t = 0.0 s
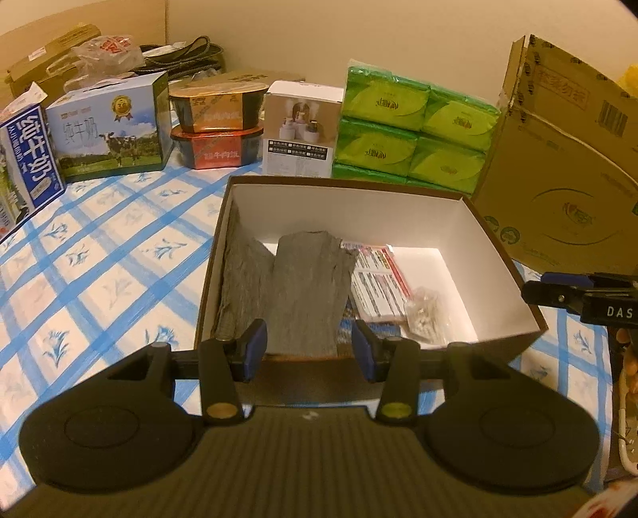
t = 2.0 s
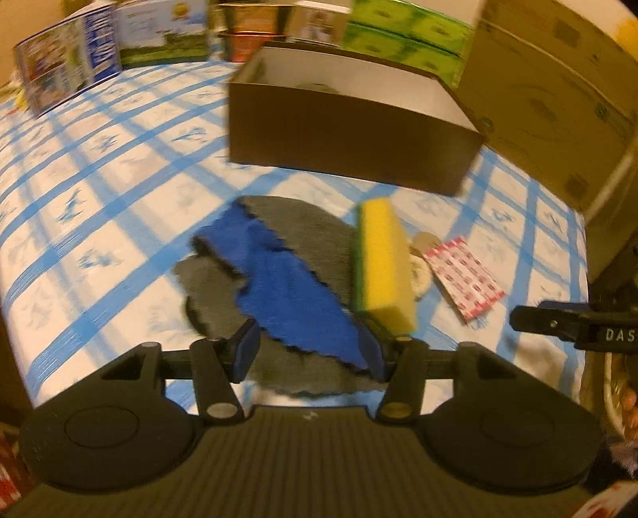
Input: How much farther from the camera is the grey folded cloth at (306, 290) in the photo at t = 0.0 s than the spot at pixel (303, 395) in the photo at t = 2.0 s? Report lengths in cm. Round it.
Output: 12 cm
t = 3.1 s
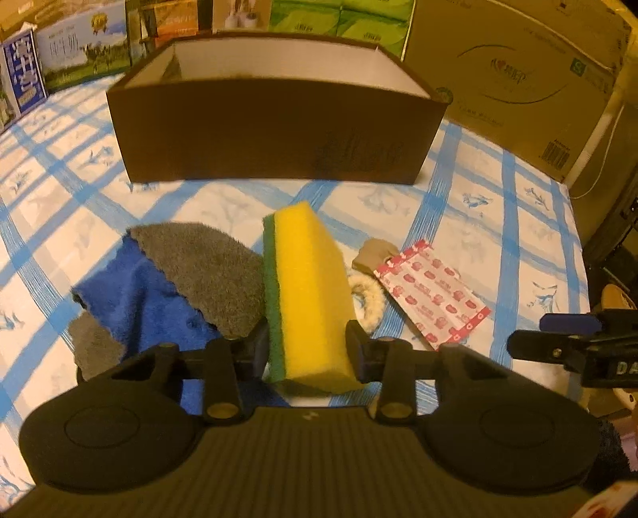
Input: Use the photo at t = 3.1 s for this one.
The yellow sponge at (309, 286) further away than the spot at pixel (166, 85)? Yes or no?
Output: no
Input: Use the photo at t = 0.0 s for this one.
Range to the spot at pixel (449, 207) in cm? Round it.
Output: approximately 42 cm
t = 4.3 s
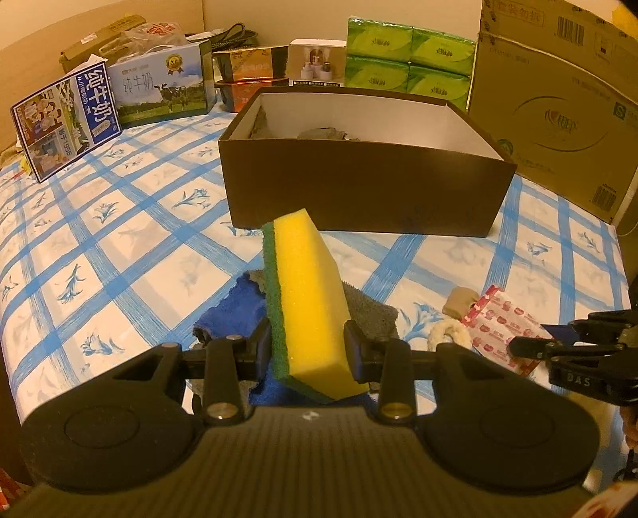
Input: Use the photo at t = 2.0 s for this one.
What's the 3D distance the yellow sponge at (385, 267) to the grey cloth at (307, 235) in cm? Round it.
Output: approximately 8 cm
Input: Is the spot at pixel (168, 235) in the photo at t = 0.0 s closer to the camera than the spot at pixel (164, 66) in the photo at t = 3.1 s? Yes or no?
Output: no
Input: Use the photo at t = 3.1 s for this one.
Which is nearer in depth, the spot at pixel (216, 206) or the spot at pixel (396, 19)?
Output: the spot at pixel (216, 206)
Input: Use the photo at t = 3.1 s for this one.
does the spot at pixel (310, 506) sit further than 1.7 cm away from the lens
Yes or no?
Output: yes
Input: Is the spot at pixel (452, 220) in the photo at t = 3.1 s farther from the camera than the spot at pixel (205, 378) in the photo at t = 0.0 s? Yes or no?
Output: yes
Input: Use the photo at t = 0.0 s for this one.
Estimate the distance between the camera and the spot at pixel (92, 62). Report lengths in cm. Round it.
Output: approximately 63 cm
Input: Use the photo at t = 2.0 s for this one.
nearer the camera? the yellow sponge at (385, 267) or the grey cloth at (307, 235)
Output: the yellow sponge
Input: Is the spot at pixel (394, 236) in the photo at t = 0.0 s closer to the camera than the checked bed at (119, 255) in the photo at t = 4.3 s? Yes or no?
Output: no
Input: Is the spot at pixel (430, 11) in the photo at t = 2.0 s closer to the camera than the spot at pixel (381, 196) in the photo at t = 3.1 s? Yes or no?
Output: no
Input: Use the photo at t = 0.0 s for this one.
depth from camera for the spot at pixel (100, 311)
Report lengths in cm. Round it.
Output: approximately 32 cm
